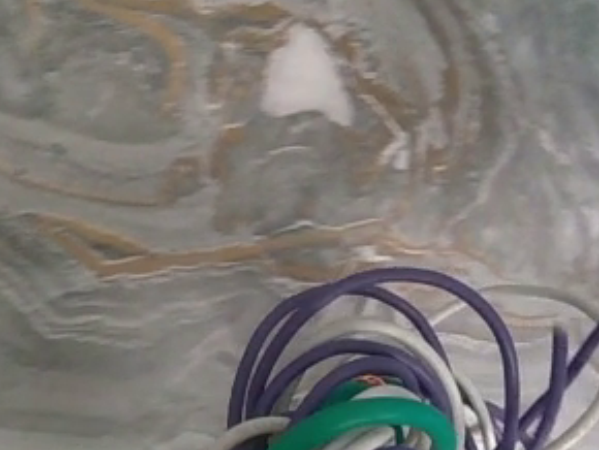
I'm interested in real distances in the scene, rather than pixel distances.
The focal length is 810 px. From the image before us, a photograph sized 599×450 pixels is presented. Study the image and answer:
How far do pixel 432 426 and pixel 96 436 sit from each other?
5.9 centimetres

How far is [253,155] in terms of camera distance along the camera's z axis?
146 mm

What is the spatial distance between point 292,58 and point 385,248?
4.3 centimetres

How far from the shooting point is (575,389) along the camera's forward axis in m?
0.21

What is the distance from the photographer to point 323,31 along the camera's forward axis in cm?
15.6

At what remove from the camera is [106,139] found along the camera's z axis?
128 millimetres

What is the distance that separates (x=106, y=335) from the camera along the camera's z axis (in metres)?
0.13

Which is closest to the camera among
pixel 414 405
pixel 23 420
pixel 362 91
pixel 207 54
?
pixel 414 405

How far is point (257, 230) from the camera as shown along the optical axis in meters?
0.15

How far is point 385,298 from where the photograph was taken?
155 mm

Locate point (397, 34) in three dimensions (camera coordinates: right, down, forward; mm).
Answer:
(20, -39, 169)

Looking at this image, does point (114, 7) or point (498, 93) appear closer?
point (114, 7)

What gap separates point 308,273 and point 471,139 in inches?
2.18

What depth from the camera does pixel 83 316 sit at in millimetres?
125

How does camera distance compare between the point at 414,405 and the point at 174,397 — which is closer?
the point at 414,405

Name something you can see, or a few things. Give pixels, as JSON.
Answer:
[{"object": "cables", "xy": [383, 403]}]

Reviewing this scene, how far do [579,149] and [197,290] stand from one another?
120mm

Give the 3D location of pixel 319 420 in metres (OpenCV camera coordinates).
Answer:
(0.002, 0.021, 0.088)
